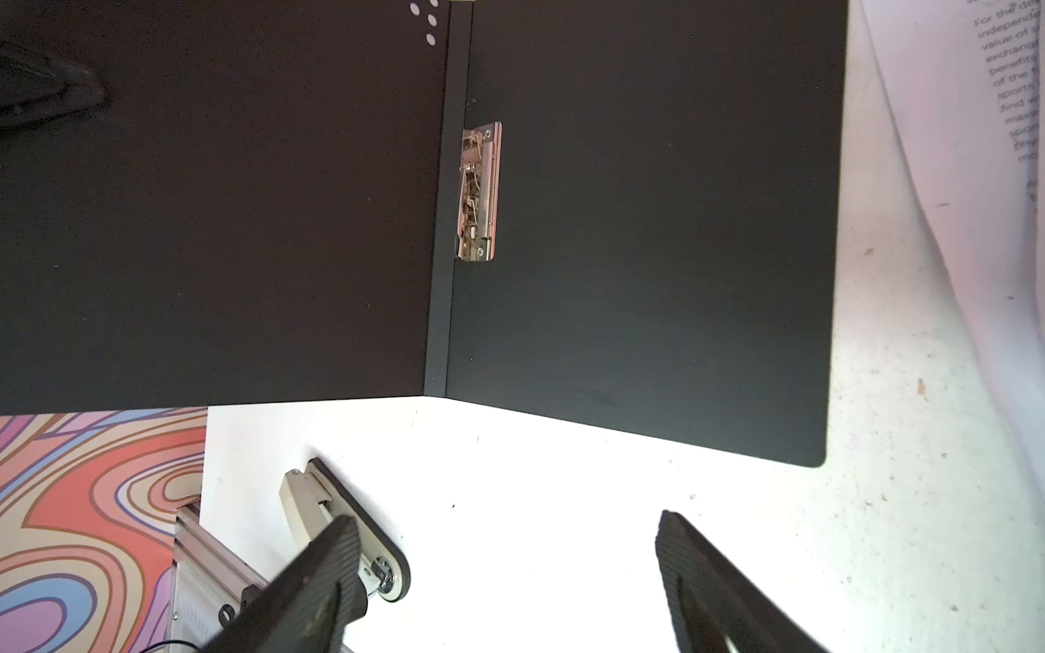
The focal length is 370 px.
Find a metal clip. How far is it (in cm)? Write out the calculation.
Location: (480, 143)
Edge pixels: (474, 260), (482, 126)
Apparent size = sqrt((482 - 474)^2 + (260 - 126)^2) = 134 px
Real size: about 10.1 cm
Distance = focal length * real size / apparent size = 370 * 10.1 / 134 = 27.9 cm
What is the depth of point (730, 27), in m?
0.209
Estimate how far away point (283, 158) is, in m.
0.231
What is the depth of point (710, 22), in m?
0.215
